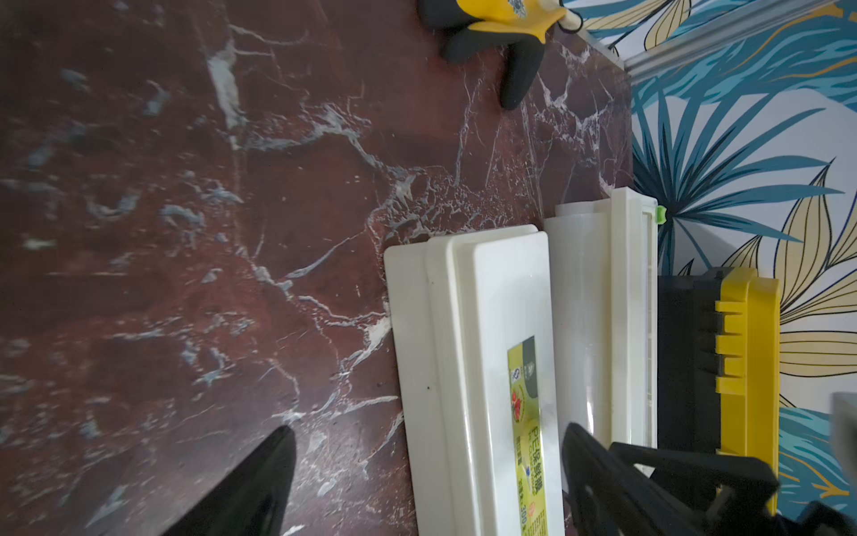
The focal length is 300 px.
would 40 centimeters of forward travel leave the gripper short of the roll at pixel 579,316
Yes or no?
No

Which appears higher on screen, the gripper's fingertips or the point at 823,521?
The gripper's fingertips are higher in the picture.

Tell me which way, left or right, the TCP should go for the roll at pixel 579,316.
It's right for the roll at pixel 579,316.

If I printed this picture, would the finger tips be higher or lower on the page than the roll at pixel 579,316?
The finger tips are lower in the picture.

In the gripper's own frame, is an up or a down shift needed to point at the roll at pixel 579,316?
Move down.

